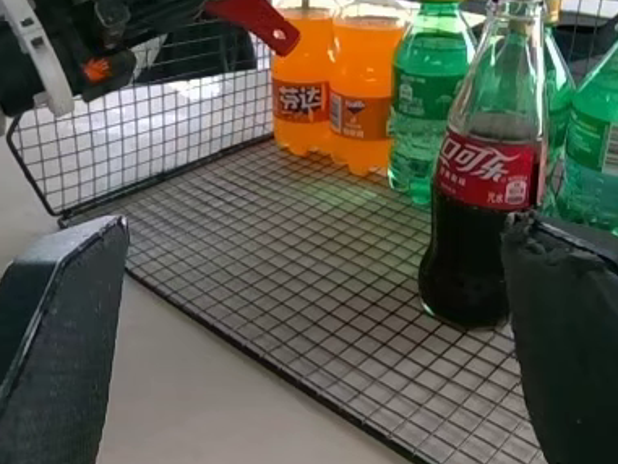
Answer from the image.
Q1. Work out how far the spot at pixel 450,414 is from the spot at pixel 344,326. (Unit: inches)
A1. 2.9

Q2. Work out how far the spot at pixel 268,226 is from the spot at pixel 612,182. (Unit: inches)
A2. 8.3

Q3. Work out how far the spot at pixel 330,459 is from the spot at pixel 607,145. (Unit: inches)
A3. 8.8

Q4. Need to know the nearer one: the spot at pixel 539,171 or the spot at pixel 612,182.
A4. spot at pixel 539,171

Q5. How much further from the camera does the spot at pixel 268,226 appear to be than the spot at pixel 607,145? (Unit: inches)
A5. 3.2

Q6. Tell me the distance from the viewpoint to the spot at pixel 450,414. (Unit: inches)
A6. 12.1

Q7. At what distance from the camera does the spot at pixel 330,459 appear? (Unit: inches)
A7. 11.2

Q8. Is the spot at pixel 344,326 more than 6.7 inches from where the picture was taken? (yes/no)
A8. Yes

